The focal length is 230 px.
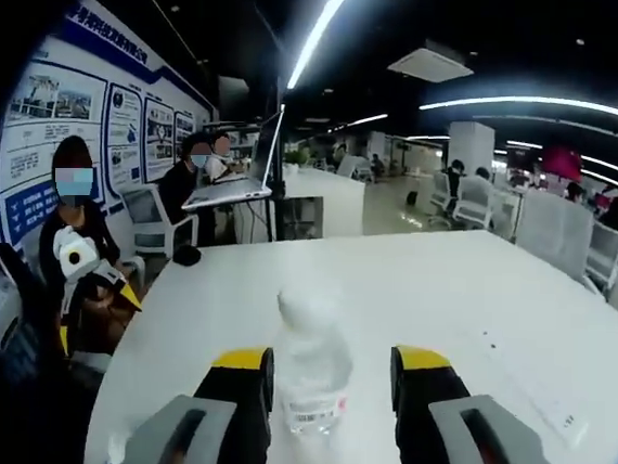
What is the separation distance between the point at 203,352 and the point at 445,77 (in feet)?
13.291

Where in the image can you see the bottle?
[312, 364]

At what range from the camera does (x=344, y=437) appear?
0.159 m

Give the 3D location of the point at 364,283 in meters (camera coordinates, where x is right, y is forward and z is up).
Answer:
(0.113, 0.448, -0.104)

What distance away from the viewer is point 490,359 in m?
0.218

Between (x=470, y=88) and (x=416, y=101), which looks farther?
(x=416, y=101)

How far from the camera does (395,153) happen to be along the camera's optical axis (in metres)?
4.887

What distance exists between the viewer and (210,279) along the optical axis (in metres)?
0.466

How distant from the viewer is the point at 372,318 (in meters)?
0.346

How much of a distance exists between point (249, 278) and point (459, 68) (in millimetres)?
3566

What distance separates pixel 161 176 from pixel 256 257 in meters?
2.801

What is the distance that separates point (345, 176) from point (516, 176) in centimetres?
275.8

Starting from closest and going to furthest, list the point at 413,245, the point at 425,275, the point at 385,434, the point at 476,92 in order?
1. the point at 385,434
2. the point at 425,275
3. the point at 413,245
4. the point at 476,92

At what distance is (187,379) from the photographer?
0.721 feet

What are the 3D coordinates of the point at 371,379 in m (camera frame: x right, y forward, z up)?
(0.073, 0.231, -0.181)

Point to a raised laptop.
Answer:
(231,183)

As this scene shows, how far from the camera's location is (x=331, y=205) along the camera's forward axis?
81.43 inches

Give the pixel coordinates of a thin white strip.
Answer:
[535, 389]

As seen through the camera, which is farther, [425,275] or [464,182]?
[464,182]

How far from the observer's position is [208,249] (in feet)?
2.011
